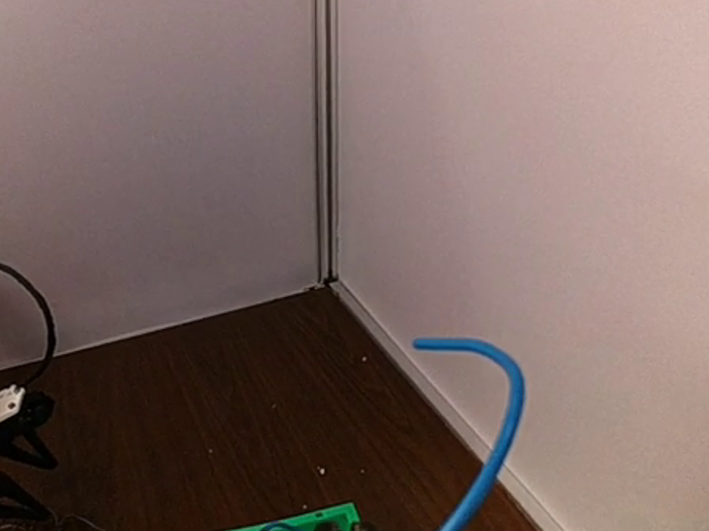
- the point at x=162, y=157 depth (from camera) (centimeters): 76.0
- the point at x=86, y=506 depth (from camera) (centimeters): 53.5
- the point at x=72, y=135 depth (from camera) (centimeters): 67.5
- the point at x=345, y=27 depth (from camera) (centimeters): 74.3
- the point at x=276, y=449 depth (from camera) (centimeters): 63.6
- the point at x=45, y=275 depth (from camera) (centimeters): 74.8
